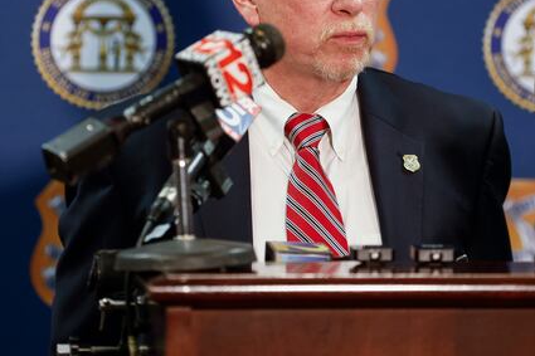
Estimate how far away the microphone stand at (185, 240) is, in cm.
520.0
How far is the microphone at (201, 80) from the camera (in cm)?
520.9
